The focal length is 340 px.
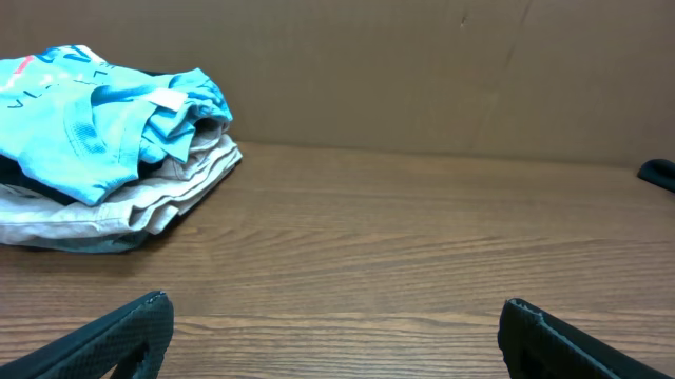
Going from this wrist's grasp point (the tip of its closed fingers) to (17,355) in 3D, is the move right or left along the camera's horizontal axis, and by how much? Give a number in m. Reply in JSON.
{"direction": "left", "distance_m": 0.226}

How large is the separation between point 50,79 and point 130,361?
1.270 feet

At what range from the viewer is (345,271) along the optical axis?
1.166ft

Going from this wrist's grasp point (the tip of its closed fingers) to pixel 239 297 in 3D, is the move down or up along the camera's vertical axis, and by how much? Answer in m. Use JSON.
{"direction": "down", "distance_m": 0.063}

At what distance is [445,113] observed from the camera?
615 millimetres

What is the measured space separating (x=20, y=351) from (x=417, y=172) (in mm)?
519

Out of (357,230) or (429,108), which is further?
(429,108)

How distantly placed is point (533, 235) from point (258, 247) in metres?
0.358

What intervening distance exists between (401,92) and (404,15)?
0.393ft

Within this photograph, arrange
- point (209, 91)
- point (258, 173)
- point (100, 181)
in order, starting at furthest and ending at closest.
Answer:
point (258, 173), point (209, 91), point (100, 181)

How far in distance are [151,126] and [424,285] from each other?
1.056 ft

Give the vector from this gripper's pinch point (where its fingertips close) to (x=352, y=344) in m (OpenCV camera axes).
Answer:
(0.012, 0.093, 0.186)

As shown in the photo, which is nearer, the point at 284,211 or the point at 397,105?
the point at 284,211

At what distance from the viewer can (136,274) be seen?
1.037 feet

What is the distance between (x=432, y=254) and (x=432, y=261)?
13mm

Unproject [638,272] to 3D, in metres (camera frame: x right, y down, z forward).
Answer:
(0.365, 0.100, 0.413)

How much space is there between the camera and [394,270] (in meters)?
0.364

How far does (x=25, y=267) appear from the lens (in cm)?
30.6

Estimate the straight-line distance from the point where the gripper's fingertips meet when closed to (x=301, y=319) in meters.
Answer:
0.218

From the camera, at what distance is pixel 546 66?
0.584 meters

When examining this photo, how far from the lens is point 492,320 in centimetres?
32.0

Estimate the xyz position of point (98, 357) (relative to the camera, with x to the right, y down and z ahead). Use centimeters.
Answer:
(-4.8, 3.3, 6.7)

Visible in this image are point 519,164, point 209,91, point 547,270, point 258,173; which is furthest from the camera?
point 519,164

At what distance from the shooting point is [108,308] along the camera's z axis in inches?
11.05

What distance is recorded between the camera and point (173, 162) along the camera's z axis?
1.190ft

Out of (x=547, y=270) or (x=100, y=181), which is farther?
(x=547, y=270)

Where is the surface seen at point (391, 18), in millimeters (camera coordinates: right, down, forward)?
(79, -258, 510)
